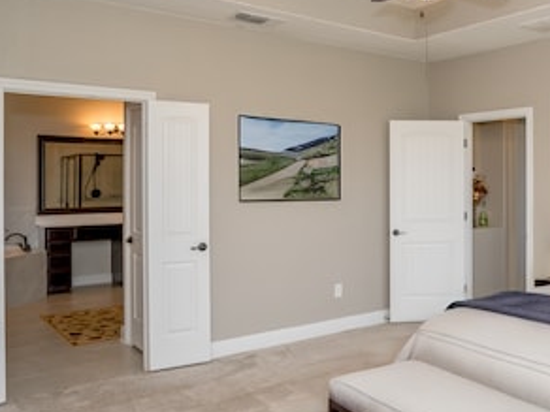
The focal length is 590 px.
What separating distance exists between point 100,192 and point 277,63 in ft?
14.9

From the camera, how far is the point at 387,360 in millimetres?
4437

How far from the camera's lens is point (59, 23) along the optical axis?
14.1ft

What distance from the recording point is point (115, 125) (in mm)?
8700

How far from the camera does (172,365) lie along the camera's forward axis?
462 centimetres

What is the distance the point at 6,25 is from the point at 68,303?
3853mm

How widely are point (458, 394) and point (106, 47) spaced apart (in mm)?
3409

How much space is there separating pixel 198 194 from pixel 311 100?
1.34 meters

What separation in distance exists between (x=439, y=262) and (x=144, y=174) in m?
2.76

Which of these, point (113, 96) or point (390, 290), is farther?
point (390, 290)

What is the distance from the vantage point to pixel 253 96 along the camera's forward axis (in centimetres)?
497

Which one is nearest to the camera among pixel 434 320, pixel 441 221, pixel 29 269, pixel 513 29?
pixel 434 320

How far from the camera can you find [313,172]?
5266mm

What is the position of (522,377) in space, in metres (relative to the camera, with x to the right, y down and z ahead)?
(1.06, 0.74, 2.37)

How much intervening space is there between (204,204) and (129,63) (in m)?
1.15

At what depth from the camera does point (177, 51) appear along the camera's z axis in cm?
467

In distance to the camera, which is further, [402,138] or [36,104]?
[36,104]

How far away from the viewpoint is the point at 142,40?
454 centimetres

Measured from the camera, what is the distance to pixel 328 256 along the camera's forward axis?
5.39 m

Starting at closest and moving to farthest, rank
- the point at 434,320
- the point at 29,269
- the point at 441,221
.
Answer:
the point at 434,320 → the point at 441,221 → the point at 29,269

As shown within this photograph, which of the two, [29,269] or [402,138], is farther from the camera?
[29,269]

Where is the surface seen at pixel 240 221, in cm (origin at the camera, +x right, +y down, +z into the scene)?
(-25, 12, 498)

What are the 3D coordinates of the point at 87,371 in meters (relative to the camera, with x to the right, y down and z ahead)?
(-1.30, 1.20, 4.66)
